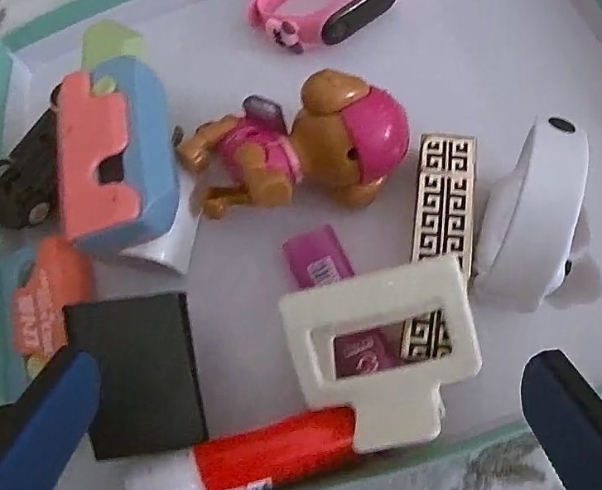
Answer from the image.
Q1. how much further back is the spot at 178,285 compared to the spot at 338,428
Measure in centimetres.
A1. 4.9 cm

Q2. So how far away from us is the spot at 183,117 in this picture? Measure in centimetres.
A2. 21.4 cm

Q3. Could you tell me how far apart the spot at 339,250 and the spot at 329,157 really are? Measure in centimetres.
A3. 3.3 cm

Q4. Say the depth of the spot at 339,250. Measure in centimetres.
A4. 17.6 cm

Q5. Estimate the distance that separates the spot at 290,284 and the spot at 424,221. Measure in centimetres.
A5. 5.3 cm

